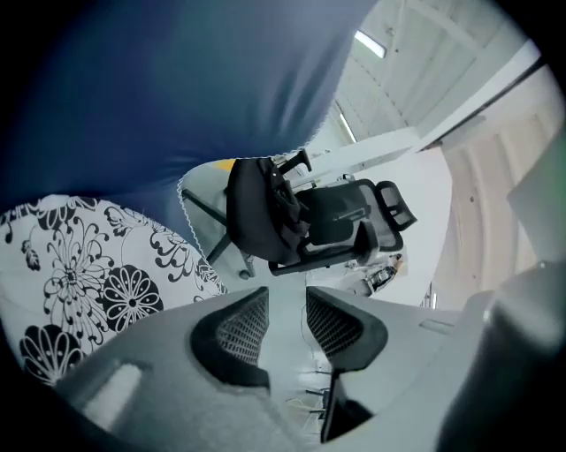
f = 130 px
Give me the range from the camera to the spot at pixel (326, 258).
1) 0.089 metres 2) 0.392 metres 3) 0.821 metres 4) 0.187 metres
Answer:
2) 0.392 metres
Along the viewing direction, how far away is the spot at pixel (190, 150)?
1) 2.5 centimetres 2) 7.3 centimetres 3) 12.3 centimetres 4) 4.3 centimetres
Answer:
3) 12.3 centimetres
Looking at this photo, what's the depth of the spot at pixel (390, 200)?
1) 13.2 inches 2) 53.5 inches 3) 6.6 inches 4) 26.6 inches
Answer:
4) 26.6 inches
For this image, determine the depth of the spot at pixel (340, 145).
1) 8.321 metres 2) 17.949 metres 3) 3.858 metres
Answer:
3) 3.858 metres
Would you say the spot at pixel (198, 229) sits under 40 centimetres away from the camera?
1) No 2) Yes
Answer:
1) No
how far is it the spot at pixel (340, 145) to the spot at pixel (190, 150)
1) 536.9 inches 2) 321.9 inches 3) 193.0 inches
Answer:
3) 193.0 inches
